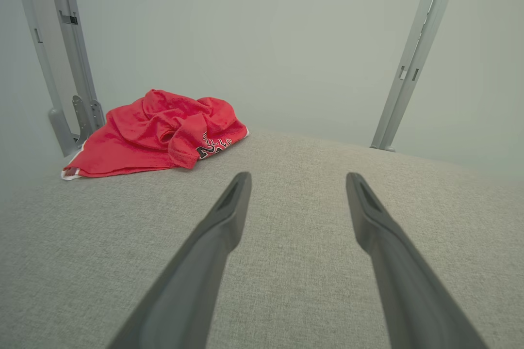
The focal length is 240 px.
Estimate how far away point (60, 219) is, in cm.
22.7
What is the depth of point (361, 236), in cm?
8.5
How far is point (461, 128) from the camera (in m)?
0.756
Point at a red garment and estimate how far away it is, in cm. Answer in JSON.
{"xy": [162, 132], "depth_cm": 33.3}
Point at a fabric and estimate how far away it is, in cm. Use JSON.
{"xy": [83, 240], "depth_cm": 21.1}
